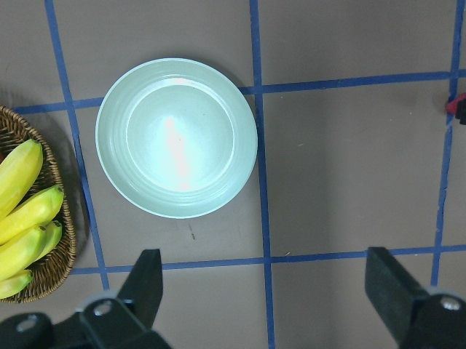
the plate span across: 19.3 cm
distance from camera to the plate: 42.5 cm
